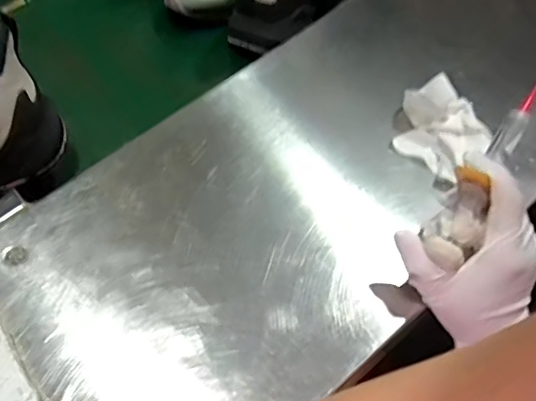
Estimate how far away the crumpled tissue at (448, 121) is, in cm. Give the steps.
Endpoints: (406, 89), (471, 152)
True size: about 8.1 cm
Apparent size = sqrt((471 - 406)^2 + (152 - 89)^2) = 91 px
Focal length: about 520 px
Distance = focal length * true size / apparent size = 520 * 8.1 / 91 = 46.3 cm
